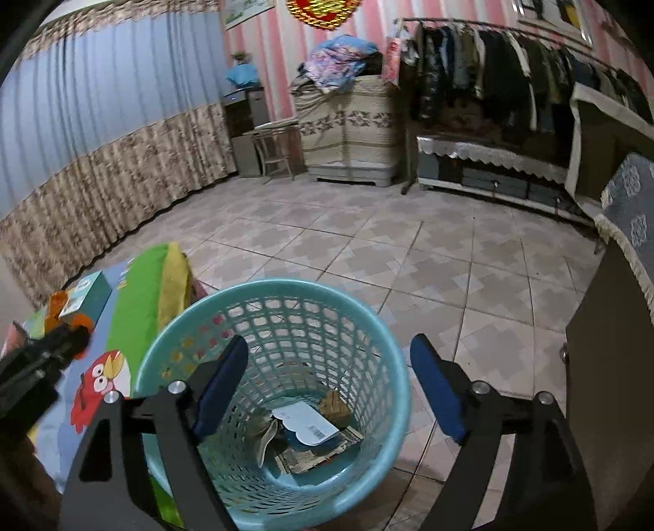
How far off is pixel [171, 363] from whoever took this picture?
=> about 8.7 inches
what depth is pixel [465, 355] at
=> about 26.8 inches
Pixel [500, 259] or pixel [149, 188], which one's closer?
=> pixel [500, 259]
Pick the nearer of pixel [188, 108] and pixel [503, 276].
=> pixel [503, 276]
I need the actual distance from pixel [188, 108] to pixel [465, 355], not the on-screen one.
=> about 121.6 inches
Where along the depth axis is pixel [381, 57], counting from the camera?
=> about 56.4 inches
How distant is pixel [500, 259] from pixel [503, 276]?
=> about 5.2 inches
